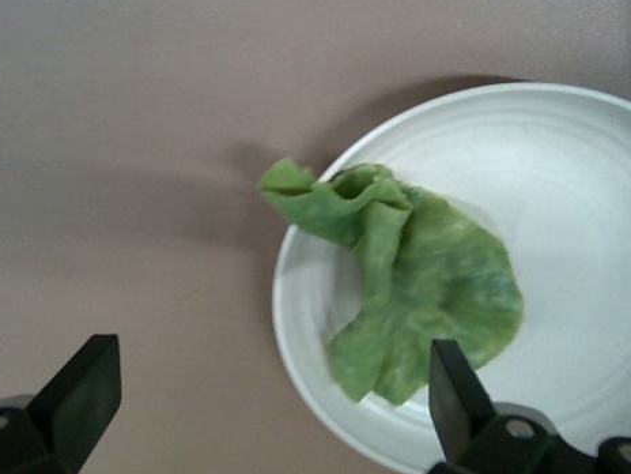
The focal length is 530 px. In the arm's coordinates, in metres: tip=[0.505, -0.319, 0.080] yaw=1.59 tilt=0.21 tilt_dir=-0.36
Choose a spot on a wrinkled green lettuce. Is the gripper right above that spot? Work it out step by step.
Wrinkled green lettuce: pixel (438, 281)
Going straight down, the gripper lands at: (296, 266)
Error right in the picture ≈ 0.062 m
Error up in the picture ≈ -0.012 m
Picture right, in the arm's axes = (cos(yaw), sin(yaw)) = (cos(1.59), sin(1.59)) = (-0.019, 1.000)
Picture up, in the arm's axes = (-sin(yaw), cos(yaw)) = (-1.000, -0.019)
Move = error right · picture right + error up · picture up = 0.062 · (-0.019, 1.000) + (-0.012) · (-1.000, -0.019) = (0.011, 0.062) m
New position = tip + move = (0.505, -0.319) + (0.011, 0.062) = (0.516, -0.257) m
Distance to move = √(0.011² + 0.062²) = 0.063 m
Lined up (within 0.02 m)? 0.063 ≥ 0.02, so no
